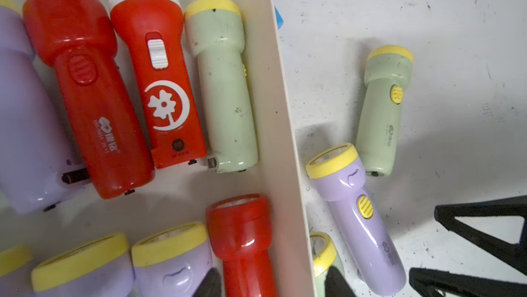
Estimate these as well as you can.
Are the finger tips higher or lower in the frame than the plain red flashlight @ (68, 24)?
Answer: Lower.
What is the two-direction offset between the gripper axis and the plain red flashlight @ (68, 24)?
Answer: 122mm to the left and 76mm up.
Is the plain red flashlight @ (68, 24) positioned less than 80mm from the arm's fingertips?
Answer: No.
